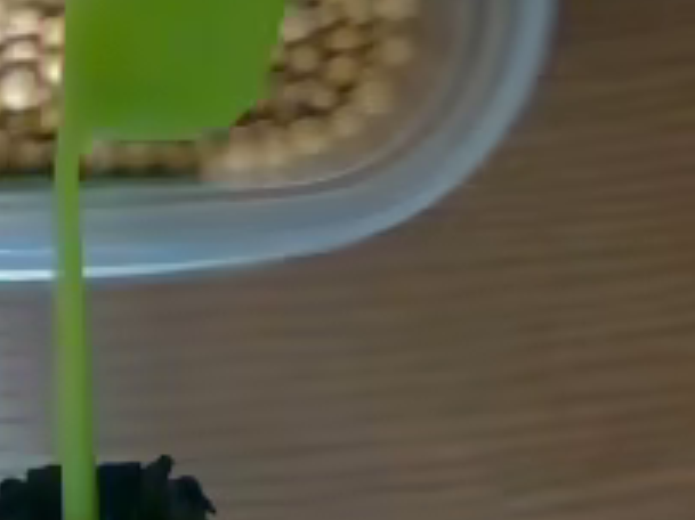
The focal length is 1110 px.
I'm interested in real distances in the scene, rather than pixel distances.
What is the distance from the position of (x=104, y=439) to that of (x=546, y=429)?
0.321 feet

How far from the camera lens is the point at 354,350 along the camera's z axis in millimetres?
254

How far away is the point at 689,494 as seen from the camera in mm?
278

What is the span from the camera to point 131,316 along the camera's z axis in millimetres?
241

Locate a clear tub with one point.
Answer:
(1,241)

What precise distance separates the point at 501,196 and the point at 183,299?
2.85 inches

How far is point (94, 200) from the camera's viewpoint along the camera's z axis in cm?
17.2

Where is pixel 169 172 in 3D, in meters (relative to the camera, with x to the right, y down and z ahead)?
(-0.030, -0.015, 0.185)

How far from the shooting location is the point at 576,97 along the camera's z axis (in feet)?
0.846

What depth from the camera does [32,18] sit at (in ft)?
0.594

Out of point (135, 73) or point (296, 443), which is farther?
point (296, 443)

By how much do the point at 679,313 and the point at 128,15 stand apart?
7.17 inches

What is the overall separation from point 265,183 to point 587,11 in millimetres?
104

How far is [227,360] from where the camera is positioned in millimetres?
247

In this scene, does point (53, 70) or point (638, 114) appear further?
point (638, 114)

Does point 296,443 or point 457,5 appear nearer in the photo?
point 457,5

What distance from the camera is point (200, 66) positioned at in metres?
0.125

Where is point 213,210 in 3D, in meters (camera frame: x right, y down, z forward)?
(-0.021, -0.008, 0.174)
